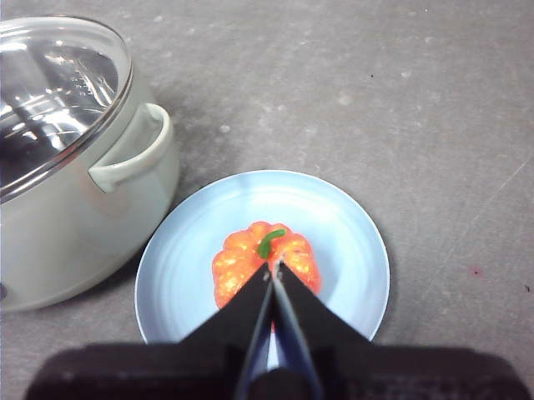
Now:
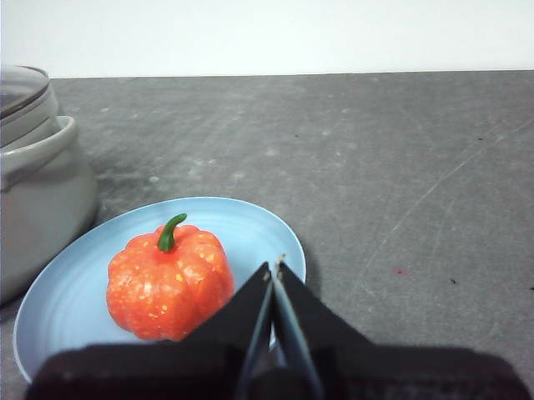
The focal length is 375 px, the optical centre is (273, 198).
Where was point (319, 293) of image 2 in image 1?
[396, 289]
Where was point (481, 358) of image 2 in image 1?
on the gripper
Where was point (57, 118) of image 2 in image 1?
[147, 105]
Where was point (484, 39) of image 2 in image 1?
out of view
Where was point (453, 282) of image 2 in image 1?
[527, 289]
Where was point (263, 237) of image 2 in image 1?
[342, 220]
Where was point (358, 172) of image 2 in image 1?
[440, 137]
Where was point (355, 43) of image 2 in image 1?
out of view
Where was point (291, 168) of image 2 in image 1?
[367, 125]
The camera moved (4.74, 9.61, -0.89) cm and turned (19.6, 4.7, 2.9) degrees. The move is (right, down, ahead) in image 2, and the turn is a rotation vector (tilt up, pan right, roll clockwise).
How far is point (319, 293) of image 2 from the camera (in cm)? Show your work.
Match in image 1: (396, 289)
Lens distortion: small
With the camera's turn undone = (396, 289) rotated by (-19.6, -4.7, -2.9) degrees = (387, 432)
Disparity in y = 432 - 293 = 139 px
Pixels from centre = 432 - 198 = 234 px
Depth = (focal length * move down - pixels from centre * move ahead) / disparity = (375 * 9.61 - 234 * (-0.89)) / 139 = (3603.75 - (-208.26)) / 139 = 3812.01 / 139 = 27.4 cm
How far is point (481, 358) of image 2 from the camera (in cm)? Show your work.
Match in image 1: it moves with the camera, so can't triangulate
Depth: about 5.5 cm
